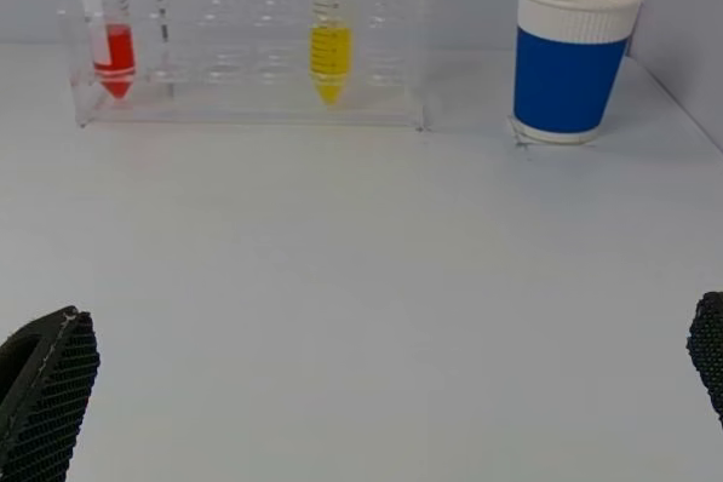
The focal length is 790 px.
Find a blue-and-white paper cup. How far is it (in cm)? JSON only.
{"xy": [577, 16], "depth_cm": 46.3}
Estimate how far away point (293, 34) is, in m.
0.64
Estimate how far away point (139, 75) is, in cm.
54.1
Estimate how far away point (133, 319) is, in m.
0.36
